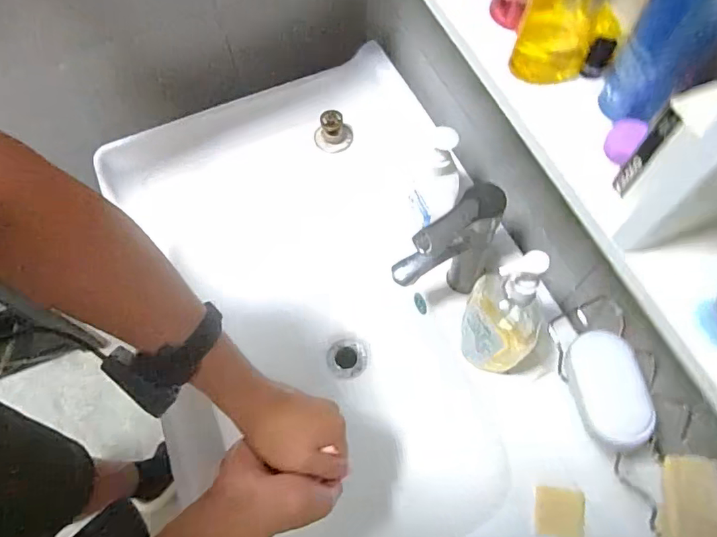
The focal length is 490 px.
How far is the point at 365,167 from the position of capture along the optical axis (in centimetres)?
78.9

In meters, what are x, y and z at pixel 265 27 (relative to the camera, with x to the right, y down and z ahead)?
(-0.149, -0.386, 0.794)

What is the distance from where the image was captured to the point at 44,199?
32.7cm

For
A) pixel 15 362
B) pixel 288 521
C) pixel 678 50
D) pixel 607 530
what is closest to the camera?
pixel 678 50

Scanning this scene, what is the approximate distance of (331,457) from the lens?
459 millimetres

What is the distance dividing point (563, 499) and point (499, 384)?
0.160 m

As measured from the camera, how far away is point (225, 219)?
0.793 metres

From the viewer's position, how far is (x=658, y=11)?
25.7cm

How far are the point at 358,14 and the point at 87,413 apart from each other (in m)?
1.230

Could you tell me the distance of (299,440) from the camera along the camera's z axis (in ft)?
1.471

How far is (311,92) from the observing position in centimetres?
77.3

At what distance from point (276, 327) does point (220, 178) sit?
25.4 cm

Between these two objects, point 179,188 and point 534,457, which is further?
point 179,188

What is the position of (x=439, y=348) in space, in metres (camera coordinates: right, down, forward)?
(0.118, 0.117, 0.723)

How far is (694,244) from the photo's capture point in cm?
27.5

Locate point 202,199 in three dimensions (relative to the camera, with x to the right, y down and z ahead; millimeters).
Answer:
(-247, -110, 782)

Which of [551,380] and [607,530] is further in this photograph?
[551,380]

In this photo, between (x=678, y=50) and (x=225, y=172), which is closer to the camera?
(x=678, y=50)

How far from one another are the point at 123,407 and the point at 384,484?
40.47 inches

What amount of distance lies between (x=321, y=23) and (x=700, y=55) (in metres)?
0.650

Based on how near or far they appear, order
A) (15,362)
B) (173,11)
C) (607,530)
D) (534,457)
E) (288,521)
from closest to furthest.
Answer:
(288,521) < (607,530) < (534,457) < (173,11) < (15,362)

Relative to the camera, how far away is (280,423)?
448mm

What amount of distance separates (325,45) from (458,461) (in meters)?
0.669
